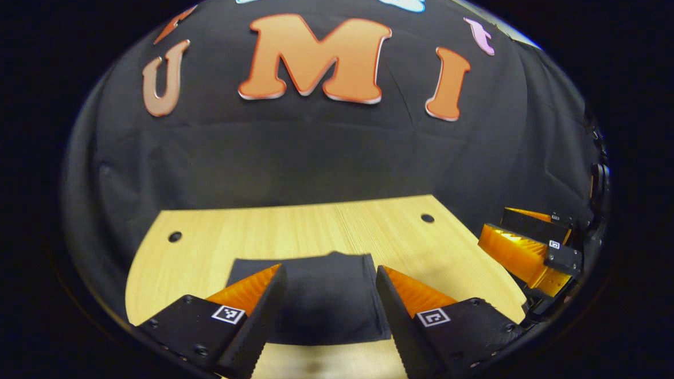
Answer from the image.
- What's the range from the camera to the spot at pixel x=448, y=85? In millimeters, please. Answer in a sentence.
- From where the picture was taken, the spot at pixel x=448, y=85 is about 396 millimeters away.
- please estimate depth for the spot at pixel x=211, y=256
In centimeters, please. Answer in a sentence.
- Measured from the camera, the spot at pixel x=211, y=256 is 35.9 centimeters away.
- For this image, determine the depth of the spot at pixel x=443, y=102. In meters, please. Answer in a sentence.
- Along the camera's viewing axis, the spot at pixel x=443, y=102 is 0.441 meters out.
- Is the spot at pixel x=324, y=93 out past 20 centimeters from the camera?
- Yes
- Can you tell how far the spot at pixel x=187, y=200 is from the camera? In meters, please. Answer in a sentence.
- In camera coordinates, the spot at pixel x=187, y=200 has a depth of 0.477 meters.
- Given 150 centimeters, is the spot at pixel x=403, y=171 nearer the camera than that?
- Yes
